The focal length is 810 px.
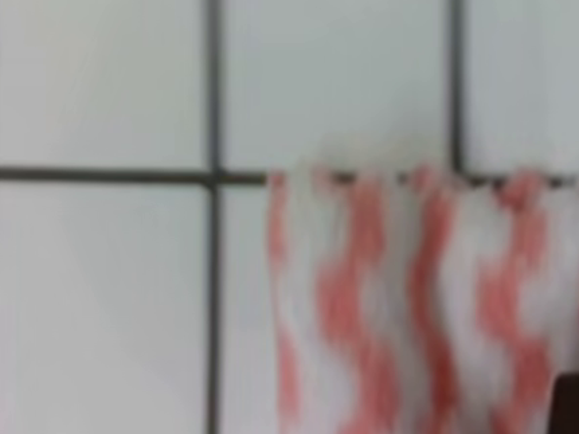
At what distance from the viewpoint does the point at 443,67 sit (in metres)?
0.13

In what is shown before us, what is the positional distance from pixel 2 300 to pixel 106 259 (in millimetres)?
19

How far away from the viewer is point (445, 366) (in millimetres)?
134

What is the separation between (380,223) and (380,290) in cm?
1.1

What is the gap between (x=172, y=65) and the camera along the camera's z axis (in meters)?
0.14

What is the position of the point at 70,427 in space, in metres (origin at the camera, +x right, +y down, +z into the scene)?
(-0.036, 0.035, 0.137)

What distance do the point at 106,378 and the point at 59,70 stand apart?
52 mm

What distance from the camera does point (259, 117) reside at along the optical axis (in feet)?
0.45

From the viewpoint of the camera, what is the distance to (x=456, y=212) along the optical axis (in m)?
0.14

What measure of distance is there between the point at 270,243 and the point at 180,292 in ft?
0.06

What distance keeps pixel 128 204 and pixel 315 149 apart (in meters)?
0.03

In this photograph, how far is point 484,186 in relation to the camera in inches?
5.35

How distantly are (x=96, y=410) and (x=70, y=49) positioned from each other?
0.06 metres

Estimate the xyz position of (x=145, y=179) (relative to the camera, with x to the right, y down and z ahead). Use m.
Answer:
(-0.024, -0.006, 0.137)

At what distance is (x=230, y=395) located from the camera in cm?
13.6

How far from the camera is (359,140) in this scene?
135mm

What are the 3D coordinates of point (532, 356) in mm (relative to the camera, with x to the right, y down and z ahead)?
(39, 22, 131)

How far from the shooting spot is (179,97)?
0.14 m
